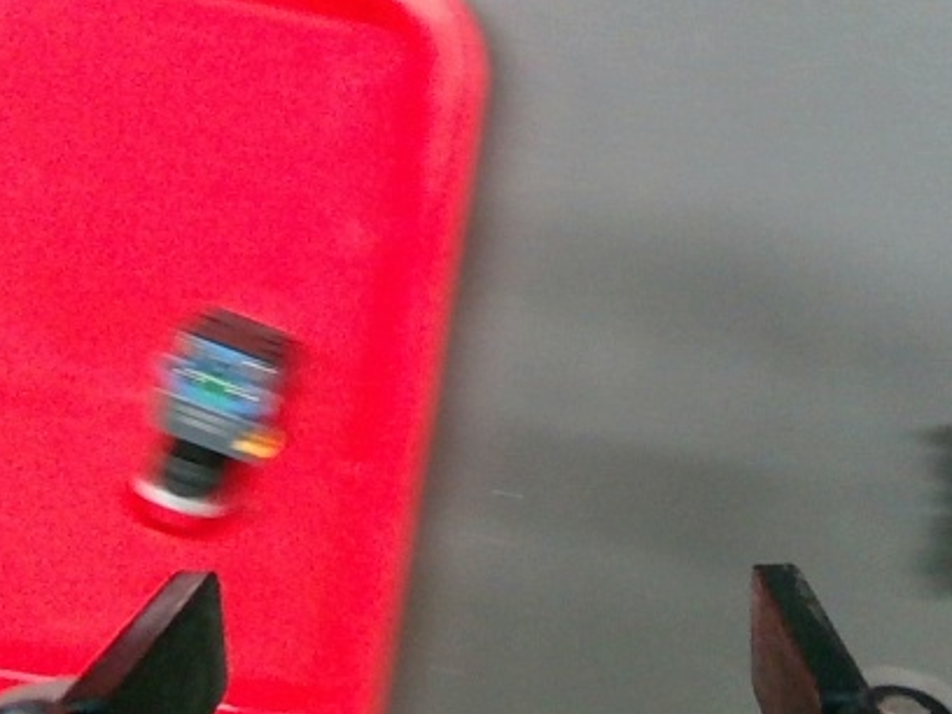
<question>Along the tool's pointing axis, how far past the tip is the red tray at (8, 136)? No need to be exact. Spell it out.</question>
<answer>One hundred fifty-three millimetres</answer>
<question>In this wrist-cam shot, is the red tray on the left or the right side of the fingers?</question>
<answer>Left</answer>
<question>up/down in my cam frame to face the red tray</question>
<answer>Up</answer>
